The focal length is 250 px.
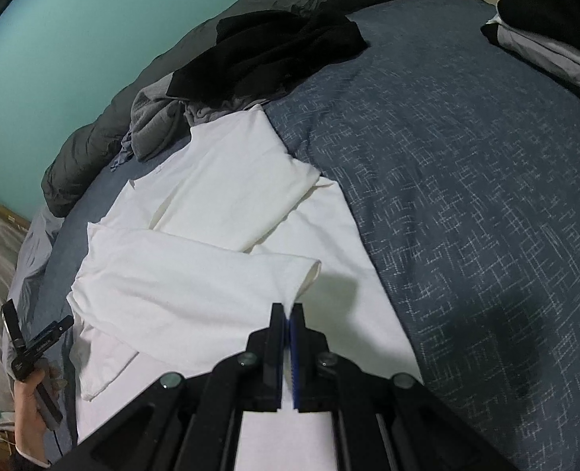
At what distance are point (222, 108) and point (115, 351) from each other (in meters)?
0.433

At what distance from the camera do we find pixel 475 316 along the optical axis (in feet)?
0.354

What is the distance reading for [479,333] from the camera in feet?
0.332

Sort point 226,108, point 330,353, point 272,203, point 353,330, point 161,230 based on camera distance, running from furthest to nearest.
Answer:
point 226,108 > point 161,230 > point 272,203 > point 353,330 > point 330,353

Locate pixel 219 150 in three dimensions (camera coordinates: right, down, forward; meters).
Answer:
(-0.095, -0.117, 0.308)

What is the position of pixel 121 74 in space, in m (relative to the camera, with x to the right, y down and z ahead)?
(-0.766, -0.759, 0.730)

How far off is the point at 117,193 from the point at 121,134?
39.8 cm

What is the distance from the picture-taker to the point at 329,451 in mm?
98

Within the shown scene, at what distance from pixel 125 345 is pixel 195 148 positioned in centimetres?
31.9

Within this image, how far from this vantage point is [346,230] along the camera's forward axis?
176 millimetres

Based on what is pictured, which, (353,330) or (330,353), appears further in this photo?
(353,330)

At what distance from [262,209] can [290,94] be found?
0.242 m

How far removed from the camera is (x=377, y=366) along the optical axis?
119 millimetres

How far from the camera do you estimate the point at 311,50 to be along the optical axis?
32.7 cm

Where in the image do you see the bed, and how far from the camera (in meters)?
[465, 214], 0.142 meters

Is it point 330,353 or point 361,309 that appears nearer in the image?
point 330,353

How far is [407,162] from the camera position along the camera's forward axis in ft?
0.619

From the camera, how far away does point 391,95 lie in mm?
241
